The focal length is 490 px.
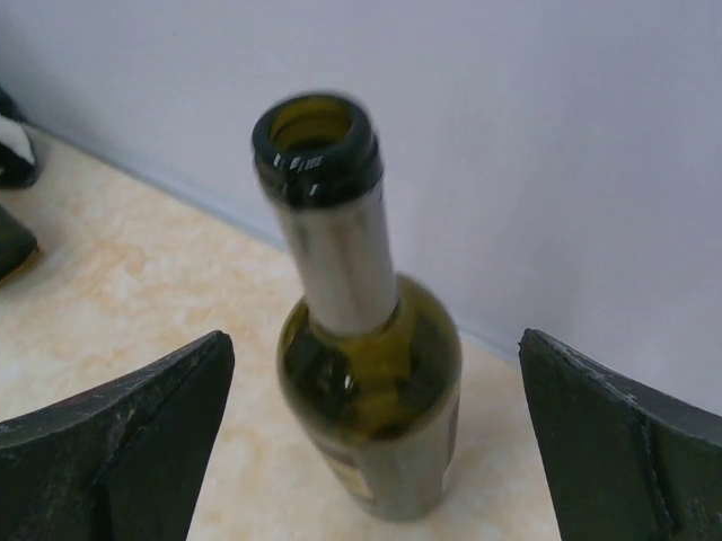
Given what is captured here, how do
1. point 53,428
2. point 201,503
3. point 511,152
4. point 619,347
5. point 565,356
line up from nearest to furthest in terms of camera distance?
1. point 53,428
2. point 565,356
3. point 511,152
4. point 619,347
5. point 201,503

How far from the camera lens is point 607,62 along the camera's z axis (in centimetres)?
18.9

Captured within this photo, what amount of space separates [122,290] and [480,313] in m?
0.328

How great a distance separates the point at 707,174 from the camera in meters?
0.196

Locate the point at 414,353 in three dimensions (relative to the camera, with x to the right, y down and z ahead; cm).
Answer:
(1.9, 2.8, 16.6)

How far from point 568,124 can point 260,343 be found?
0.293 metres

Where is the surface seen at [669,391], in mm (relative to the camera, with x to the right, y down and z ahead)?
(207, 81, 311)

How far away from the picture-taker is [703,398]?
0.296 meters

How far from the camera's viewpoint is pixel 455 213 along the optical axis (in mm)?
315

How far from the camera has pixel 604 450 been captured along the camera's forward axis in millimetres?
91

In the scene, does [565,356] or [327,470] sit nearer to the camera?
[565,356]

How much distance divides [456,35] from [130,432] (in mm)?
208

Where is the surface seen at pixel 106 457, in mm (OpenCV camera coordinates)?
(-42, 31, 82)

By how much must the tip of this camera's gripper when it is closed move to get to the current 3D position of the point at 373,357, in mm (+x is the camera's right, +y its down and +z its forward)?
(-1, 7, 11)

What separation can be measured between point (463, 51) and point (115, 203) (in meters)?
0.445

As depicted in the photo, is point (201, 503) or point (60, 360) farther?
point (60, 360)

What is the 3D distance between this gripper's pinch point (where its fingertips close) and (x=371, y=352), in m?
0.011

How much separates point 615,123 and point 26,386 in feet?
1.551

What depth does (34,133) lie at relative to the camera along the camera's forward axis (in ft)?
2.097

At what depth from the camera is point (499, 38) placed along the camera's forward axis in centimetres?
21.0

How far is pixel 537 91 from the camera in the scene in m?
0.217

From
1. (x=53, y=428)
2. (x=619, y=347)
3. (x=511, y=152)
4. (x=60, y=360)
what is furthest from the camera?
(x=60, y=360)

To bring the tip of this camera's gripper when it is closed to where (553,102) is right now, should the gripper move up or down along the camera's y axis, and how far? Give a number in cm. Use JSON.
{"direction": "up", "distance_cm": 9.8}

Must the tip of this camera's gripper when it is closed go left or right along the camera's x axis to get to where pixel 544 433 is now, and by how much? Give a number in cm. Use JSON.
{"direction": "right", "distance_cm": 4.3}

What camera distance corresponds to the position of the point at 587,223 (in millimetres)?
254

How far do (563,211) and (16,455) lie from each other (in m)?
0.254

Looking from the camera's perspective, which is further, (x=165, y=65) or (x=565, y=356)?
(x=165, y=65)
